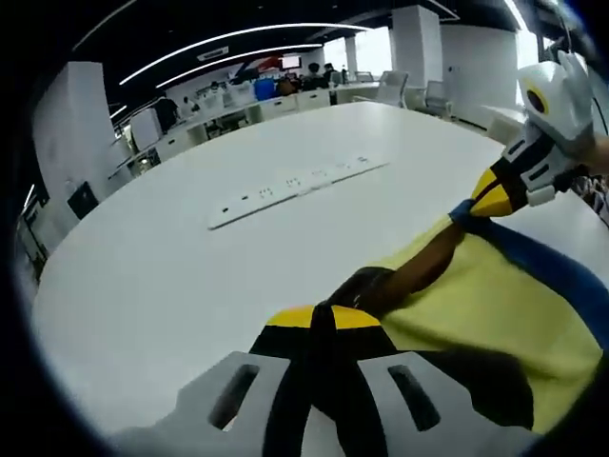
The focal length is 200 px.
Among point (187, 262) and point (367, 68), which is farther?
point (367, 68)

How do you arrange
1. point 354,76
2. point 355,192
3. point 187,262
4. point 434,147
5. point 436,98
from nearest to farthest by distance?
point 187,262 < point 355,192 < point 434,147 < point 436,98 < point 354,76

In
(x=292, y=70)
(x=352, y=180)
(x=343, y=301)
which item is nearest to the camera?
(x=343, y=301)

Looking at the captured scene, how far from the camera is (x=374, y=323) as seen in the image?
8.4 centimetres

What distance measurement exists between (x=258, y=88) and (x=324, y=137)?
6.287 ft

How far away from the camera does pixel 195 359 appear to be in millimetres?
111

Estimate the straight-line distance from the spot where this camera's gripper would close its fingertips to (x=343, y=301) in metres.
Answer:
0.019

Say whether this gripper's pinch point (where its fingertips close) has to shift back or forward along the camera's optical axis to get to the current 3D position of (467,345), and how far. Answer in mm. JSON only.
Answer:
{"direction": "back", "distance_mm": 30}

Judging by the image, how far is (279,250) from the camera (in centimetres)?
19.5

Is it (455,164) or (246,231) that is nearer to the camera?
(246,231)

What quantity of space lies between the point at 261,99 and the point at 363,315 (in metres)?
2.306

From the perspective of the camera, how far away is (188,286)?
16.9 cm

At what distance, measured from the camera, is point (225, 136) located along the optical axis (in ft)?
2.093

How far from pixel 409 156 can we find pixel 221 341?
378 mm

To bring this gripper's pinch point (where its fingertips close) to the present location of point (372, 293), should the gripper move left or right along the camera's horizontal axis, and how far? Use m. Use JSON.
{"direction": "right", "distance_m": 0.039}

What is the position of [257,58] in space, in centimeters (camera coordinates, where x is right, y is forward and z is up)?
(-238.4, 568.5, 632.5)

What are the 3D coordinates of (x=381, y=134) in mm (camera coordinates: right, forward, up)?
(147, 428, 203)

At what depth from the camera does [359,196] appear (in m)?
0.248

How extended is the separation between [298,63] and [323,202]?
16.965ft

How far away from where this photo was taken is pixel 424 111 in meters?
2.621

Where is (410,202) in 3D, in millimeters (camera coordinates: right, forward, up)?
(113, 228, 23)

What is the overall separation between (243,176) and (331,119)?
38.5 cm

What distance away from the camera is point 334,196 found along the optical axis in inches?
10.00

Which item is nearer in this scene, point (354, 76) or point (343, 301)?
point (343, 301)

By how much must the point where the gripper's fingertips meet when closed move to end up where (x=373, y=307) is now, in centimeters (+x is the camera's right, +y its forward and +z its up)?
(4.0, 0.2, -0.9)

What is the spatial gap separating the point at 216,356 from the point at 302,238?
5.52 inches

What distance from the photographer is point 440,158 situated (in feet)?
1.035
